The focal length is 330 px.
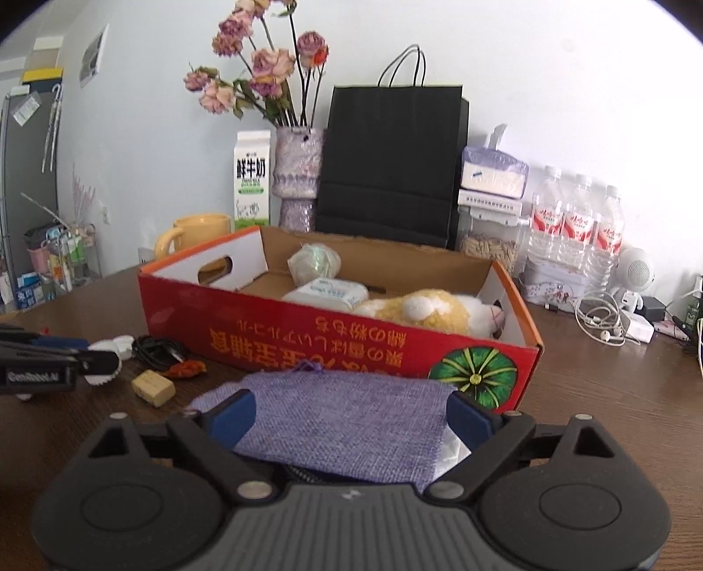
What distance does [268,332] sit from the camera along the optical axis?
0.736 ft

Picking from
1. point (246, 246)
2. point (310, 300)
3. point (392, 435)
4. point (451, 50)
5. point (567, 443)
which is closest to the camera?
point (567, 443)

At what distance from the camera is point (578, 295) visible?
0.422 m

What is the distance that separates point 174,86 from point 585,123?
1190mm

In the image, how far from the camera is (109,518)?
0.037 m

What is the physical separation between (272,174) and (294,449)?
605 millimetres

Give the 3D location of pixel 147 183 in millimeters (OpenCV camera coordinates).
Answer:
(-784, -512, 1000)

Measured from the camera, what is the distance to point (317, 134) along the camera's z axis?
55.1 centimetres

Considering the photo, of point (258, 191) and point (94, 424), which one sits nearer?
point (94, 424)

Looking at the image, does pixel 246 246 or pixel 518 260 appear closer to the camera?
pixel 246 246

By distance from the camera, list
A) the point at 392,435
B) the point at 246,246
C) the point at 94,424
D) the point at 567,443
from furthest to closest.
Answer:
the point at 246,246 → the point at 94,424 → the point at 392,435 → the point at 567,443

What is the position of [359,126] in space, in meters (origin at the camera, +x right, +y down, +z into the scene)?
(0.013, -0.339, 0.512)

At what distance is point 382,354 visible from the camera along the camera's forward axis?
207mm

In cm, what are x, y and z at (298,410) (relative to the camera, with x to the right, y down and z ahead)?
(-2.8, 4.9, 16.5)

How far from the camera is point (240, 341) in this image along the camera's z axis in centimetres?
23.7

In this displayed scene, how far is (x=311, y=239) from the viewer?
426 mm

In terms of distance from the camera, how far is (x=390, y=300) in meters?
0.255

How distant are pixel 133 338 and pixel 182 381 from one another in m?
0.082

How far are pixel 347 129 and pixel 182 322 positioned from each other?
45.9cm

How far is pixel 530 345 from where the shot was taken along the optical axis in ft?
0.624

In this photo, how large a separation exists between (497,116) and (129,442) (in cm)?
66.7

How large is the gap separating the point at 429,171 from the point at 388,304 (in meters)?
0.336
